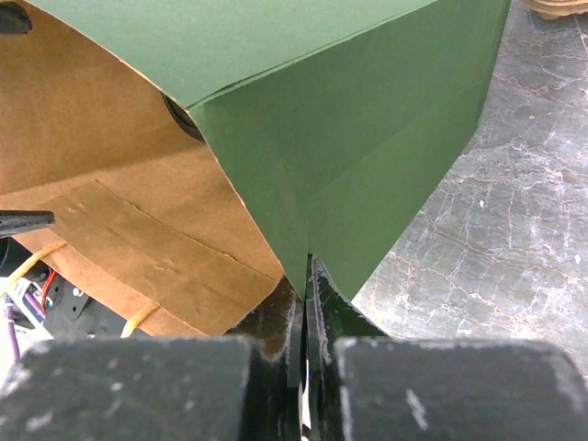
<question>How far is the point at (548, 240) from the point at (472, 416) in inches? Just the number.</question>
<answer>11.6</answer>
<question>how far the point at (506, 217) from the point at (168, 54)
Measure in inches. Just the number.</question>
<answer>10.6</answer>
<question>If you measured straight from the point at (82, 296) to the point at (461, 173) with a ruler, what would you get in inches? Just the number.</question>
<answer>16.3</answer>
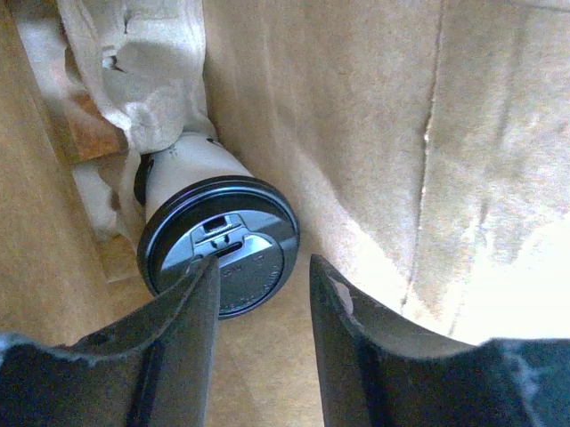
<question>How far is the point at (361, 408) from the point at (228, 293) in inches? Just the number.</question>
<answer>5.9</answer>
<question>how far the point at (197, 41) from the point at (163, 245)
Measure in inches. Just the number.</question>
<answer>5.1</answer>
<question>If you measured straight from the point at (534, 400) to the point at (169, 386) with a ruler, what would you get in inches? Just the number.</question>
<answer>2.4</answer>
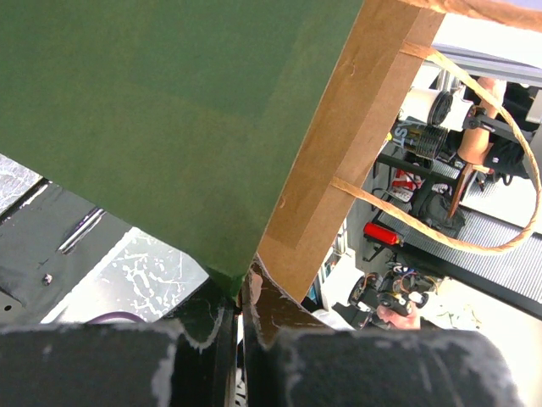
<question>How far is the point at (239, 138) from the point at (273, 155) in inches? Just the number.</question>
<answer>0.4</answer>
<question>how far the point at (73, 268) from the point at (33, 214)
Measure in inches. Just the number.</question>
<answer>3.1</answer>
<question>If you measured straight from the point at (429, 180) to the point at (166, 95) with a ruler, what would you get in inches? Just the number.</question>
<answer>157.1</answer>
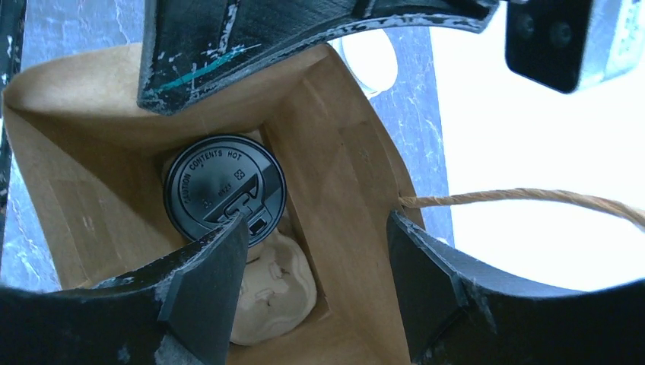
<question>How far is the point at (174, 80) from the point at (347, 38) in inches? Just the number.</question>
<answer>11.3</answer>
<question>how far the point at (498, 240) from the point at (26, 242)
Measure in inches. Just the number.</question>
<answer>28.5</answer>
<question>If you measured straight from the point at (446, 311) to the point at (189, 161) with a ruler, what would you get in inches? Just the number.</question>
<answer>7.8</answer>
